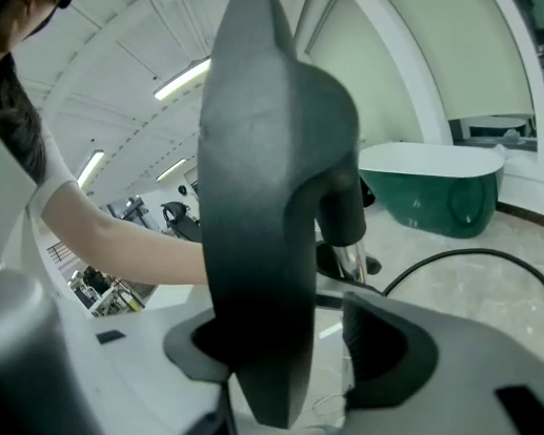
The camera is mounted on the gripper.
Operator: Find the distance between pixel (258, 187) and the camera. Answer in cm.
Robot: 7.3 cm
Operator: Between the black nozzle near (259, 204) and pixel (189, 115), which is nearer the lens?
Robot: the black nozzle near (259, 204)
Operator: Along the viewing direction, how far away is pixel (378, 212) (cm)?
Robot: 145.0 cm
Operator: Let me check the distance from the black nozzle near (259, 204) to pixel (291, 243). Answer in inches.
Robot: 0.9 in
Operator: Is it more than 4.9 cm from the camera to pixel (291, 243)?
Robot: yes
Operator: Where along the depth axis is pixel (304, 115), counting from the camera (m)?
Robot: 0.068 m
